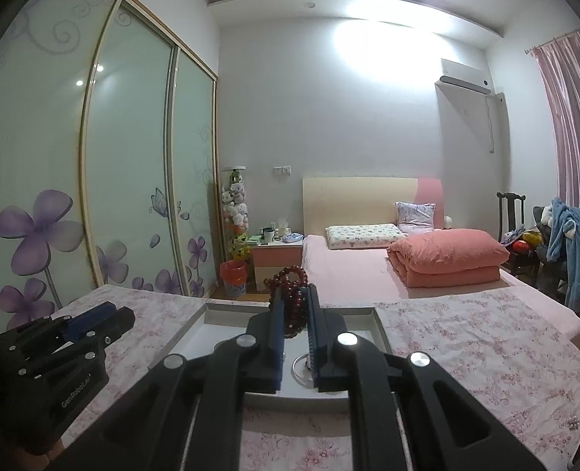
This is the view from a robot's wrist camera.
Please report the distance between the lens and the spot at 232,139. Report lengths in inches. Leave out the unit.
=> 89.5
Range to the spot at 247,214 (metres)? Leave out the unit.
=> 2.408
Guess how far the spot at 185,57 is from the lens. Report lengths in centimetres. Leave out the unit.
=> 144.4
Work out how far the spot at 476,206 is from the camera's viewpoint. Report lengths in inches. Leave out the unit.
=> 83.9
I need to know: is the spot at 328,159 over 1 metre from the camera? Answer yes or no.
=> Yes
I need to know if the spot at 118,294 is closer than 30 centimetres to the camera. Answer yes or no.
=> No
